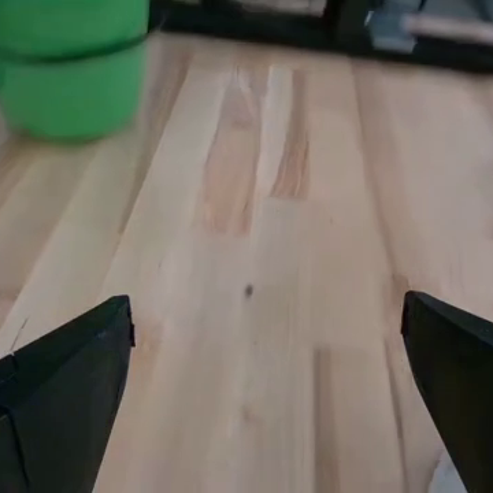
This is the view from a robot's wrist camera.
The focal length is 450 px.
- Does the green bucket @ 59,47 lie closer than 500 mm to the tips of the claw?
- Yes
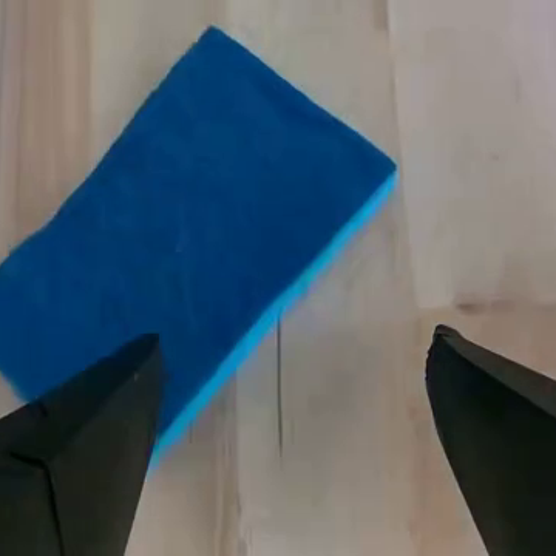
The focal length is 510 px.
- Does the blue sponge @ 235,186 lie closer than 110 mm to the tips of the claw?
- Yes
